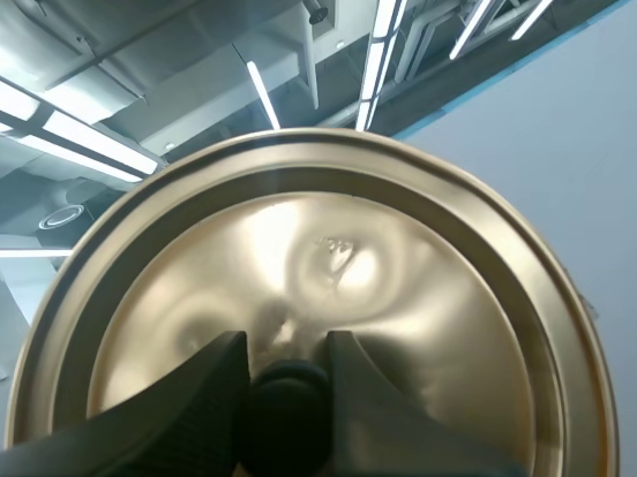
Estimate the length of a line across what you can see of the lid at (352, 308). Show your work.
Physical span ≈ 16.2 cm
Edge pixels: (60, 271), (597, 340)
Apparent span = √((597 - 60)² + (340 - 271)²) = 541 px
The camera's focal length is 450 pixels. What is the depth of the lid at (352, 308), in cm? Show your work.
Depth = focal length · physical span / apparent span = 450 · 16.2 / 541 = 13.5 cm
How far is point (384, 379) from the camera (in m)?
0.091
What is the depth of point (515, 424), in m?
0.130
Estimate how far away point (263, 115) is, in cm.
415.9
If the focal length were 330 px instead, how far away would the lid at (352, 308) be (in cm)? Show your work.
Depth = focal length · physical span / apparent span = 330 · 16.2 / 541 = 9.9 cm
